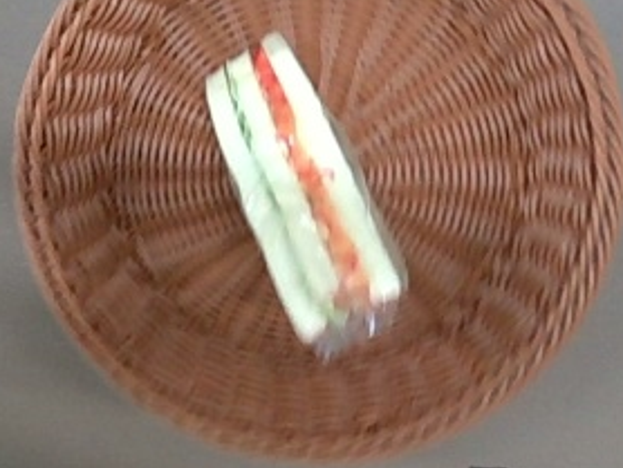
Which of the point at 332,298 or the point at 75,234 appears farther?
the point at 75,234

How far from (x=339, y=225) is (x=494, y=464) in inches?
8.79

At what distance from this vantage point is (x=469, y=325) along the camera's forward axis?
470 mm

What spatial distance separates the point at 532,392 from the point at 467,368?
69 mm

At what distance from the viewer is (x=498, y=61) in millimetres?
447

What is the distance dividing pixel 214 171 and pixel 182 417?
0.422 feet

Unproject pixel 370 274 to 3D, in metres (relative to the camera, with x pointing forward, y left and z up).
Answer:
(0.357, -0.024, -0.016)

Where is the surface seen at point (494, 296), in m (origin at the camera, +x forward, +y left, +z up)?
(0.466, -0.096, -0.033)

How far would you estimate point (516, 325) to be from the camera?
449mm

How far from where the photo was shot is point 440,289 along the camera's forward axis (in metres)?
0.47

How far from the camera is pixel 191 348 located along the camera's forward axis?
47.1 cm

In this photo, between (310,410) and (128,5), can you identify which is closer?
(128,5)

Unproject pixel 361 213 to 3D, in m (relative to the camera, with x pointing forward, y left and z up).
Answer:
(0.368, -0.021, 0.009)

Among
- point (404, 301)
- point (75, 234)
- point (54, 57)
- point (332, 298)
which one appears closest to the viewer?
point (332, 298)

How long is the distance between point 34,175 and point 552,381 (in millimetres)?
306

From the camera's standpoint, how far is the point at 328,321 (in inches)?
14.08

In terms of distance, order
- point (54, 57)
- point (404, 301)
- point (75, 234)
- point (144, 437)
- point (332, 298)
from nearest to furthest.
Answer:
1. point (332, 298)
2. point (54, 57)
3. point (75, 234)
4. point (404, 301)
5. point (144, 437)

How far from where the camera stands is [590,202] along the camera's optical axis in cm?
42.1

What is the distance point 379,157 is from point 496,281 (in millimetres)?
93

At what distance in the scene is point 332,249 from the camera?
363 millimetres

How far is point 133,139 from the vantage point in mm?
456

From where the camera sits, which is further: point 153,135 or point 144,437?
point 144,437

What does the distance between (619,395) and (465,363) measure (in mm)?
109
